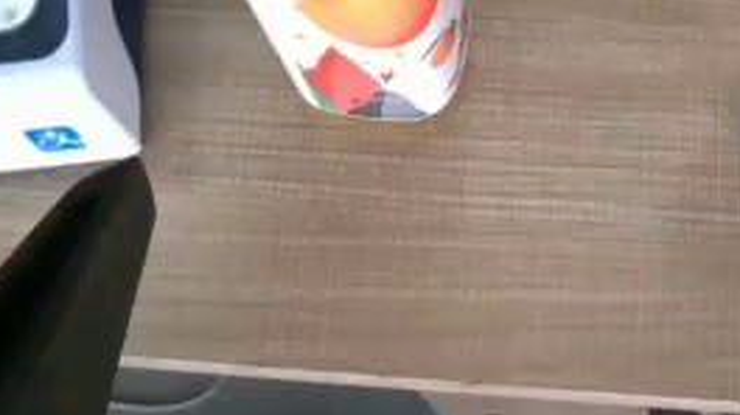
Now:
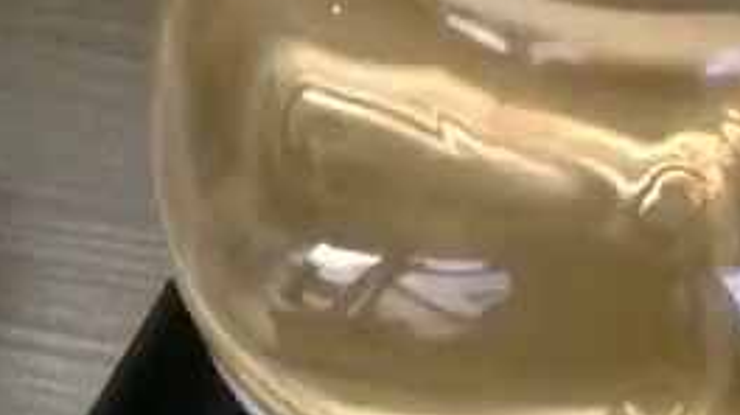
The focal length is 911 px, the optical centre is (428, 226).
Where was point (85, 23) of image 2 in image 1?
out of view
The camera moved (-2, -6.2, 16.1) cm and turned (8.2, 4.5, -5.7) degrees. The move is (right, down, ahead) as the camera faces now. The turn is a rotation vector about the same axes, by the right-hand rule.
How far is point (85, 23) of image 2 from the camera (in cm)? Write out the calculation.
Same point in image 1: out of view, so can't triangulate
Depth by eye: about 21.6 cm
